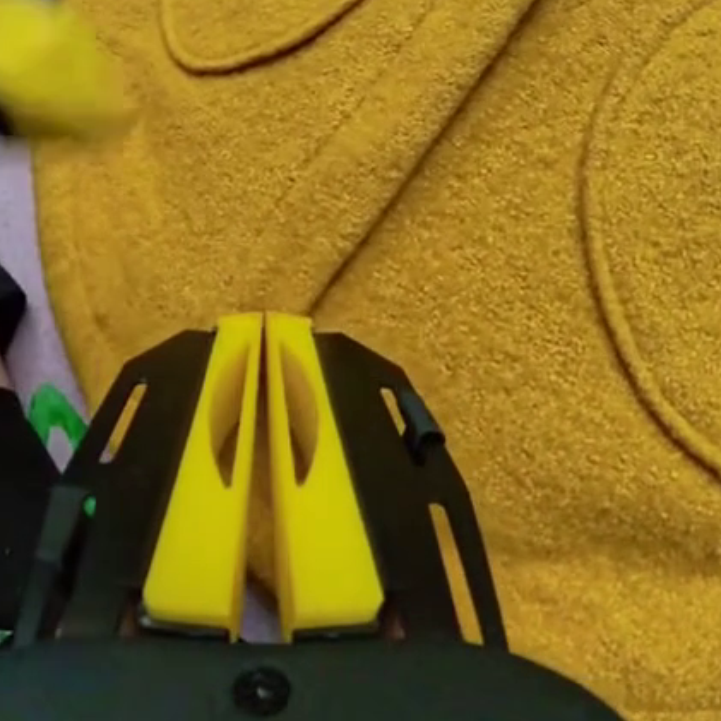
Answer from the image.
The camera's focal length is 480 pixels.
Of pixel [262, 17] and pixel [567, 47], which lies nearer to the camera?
Pixel [567, 47]
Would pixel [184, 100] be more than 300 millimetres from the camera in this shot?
Nope
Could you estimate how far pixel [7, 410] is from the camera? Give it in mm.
194 millimetres
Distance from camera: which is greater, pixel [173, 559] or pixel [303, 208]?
Pixel [303, 208]
